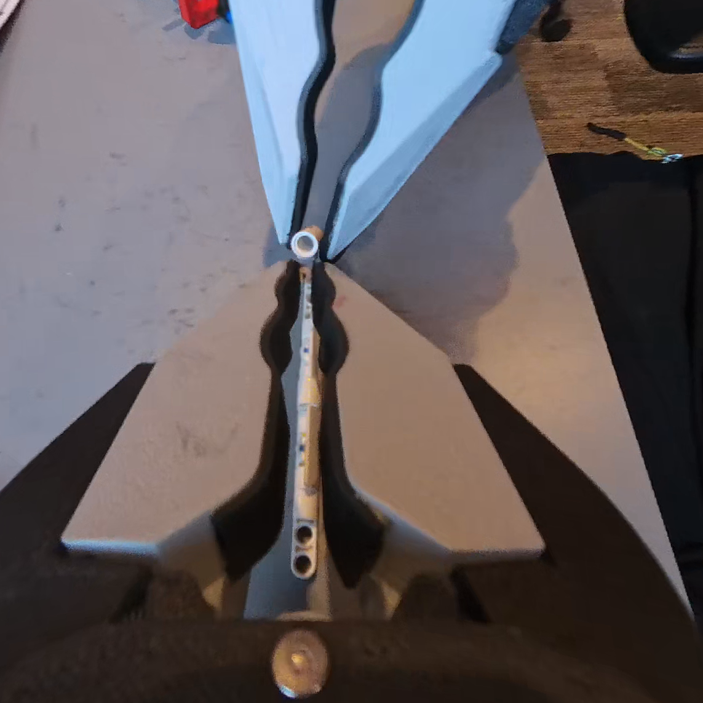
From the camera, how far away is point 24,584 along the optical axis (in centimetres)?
5.9

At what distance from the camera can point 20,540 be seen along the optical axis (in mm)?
63

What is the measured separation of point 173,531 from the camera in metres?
0.066

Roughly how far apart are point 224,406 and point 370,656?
4.5cm

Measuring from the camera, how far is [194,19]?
0.232m

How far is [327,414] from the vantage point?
8.9 cm

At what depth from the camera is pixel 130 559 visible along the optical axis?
63 mm

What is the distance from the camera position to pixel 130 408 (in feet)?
0.271

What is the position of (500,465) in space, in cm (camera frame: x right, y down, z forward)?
(2.2, 1.7, 7.9)

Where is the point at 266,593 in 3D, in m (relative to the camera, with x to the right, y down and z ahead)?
(-0.027, 0.073, 0.154)

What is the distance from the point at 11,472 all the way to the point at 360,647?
0.157 meters

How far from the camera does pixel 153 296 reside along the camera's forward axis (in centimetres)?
18.6

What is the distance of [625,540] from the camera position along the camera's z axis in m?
0.071

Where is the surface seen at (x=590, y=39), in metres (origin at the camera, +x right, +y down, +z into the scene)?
(0.579, -0.774, 1.232)
